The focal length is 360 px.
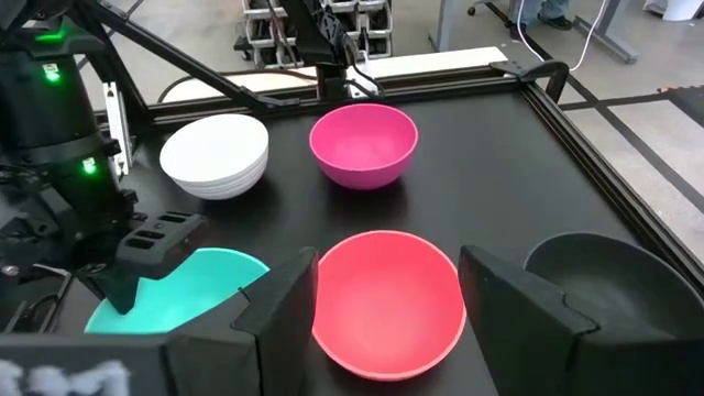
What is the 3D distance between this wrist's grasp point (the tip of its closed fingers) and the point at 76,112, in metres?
0.22

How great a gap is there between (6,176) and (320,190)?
0.36 meters

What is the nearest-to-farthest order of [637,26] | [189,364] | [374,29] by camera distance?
1. [189,364]
2. [374,29]
3. [637,26]

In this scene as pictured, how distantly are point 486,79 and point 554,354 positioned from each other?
2.327 feet

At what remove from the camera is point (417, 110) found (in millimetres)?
650

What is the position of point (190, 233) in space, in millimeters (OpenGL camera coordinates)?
(-110, -23, -239)

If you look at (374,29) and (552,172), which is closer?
(552,172)

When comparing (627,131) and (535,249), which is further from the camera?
(627,131)

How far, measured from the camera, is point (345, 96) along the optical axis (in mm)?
665

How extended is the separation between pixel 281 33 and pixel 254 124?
181.2 centimetres

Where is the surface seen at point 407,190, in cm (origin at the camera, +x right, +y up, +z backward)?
(7.8, 1.3, -51.5)

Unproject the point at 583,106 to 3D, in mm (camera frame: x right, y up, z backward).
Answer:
(1334, 544, -2044)

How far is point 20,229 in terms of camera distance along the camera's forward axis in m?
0.20

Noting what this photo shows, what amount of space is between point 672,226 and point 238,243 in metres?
1.76

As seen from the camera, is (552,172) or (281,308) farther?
(552,172)

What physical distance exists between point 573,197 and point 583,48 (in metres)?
2.63

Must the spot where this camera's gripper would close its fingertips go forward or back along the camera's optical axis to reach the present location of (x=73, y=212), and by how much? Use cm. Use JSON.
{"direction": "forward", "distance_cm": 11.5}

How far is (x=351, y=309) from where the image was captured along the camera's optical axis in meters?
0.37

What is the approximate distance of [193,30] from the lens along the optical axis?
3007mm

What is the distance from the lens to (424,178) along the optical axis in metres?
0.53

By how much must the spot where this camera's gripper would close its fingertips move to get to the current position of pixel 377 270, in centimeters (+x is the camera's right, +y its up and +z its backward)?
(1.6, -5.8, -28.0)

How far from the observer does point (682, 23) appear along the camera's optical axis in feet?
8.75

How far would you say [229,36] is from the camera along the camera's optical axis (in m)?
2.85

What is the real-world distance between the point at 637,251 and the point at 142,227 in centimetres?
43.2

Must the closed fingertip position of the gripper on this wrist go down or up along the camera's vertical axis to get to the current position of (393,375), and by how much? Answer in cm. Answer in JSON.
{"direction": "down", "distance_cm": 12.0}

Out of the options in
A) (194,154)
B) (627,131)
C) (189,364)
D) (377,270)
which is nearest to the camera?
(189,364)

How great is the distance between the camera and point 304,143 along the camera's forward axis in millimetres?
605
